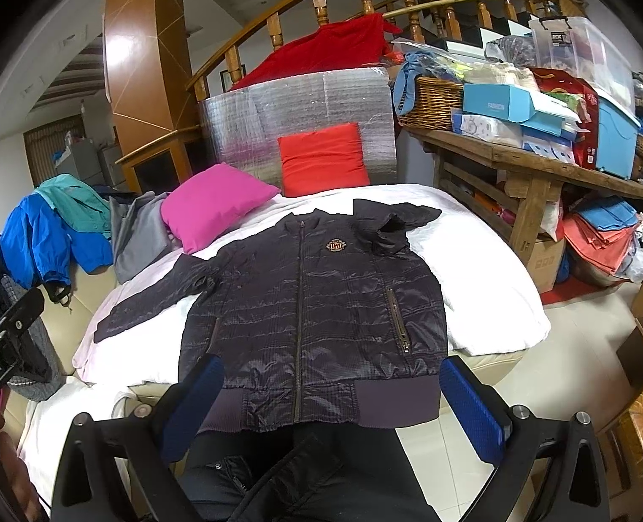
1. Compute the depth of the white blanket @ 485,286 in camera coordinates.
The depth is 18.6 inches.
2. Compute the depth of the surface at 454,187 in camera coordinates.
The depth is 48.5 inches.
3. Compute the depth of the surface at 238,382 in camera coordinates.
The depth is 13.9 inches.
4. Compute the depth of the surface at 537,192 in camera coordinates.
The depth is 22.7 inches.
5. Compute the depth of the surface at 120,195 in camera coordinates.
The depth is 37.0 inches.
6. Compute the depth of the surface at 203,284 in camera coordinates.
The depth is 21.9 inches.
